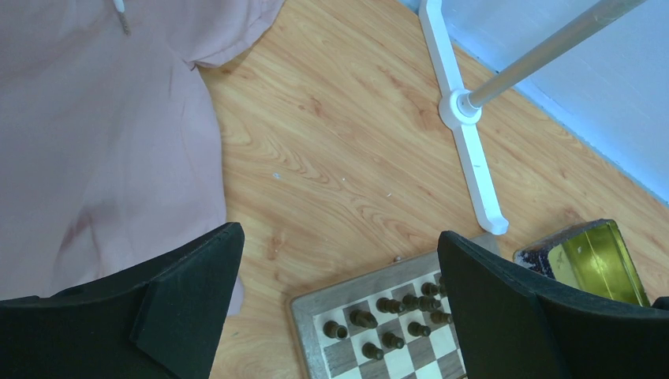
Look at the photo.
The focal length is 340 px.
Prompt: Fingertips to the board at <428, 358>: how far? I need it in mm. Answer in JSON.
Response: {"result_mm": 302}

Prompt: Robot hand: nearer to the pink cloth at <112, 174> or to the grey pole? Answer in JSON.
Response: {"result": "pink cloth"}

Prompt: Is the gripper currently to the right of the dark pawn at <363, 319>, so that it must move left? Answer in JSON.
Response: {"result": false}

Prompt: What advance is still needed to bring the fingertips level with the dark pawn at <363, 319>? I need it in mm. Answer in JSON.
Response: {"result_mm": 38}

